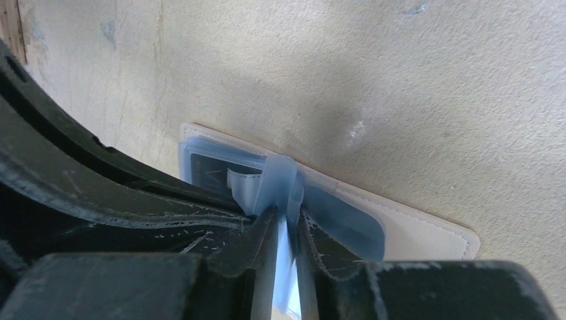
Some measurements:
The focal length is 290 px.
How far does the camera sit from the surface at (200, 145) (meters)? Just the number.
0.167

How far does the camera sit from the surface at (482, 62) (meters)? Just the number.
0.091

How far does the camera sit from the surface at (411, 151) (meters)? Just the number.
0.112

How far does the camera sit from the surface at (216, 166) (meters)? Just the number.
0.157

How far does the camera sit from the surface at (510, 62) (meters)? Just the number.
0.087

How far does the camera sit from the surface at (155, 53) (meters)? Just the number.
0.171

